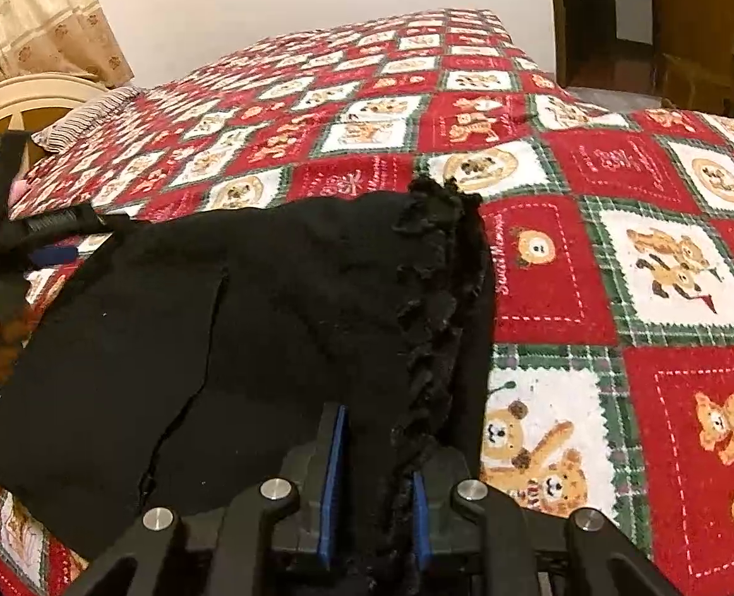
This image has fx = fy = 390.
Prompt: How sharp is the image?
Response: Fairly clear but slightly soft

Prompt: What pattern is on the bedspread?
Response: Patchwork squares with teddy bears

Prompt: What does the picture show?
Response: A robotic or hand-held gripper is positioned over a black cloth item with a ruffled edge, lying on a bed with a red and white teddy bear bedspread.

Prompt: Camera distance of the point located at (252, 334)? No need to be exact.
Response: ~156 mm.

